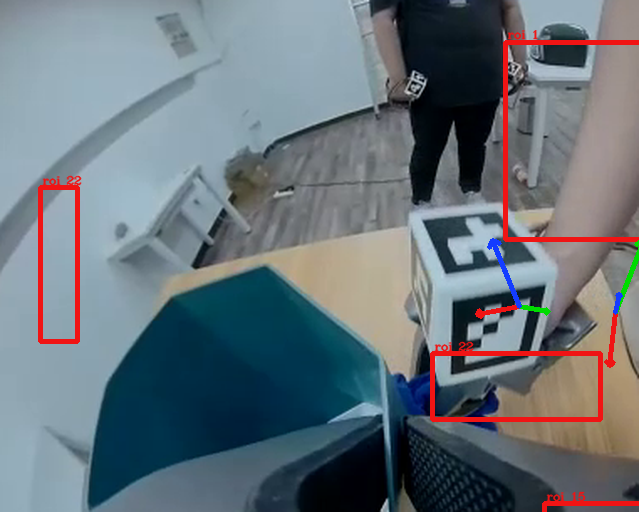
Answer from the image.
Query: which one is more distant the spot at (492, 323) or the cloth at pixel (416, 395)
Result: the cloth at pixel (416, 395)
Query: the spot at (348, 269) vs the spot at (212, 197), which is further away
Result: the spot at (212, 197)
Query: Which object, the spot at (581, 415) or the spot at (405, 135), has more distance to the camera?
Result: the spot at (405, 135)
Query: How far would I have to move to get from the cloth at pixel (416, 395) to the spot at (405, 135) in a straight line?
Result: 2903 mm
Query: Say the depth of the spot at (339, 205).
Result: 2152 mm
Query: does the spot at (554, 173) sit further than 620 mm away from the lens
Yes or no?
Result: yes
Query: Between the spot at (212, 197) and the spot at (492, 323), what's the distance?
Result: 3155 mm
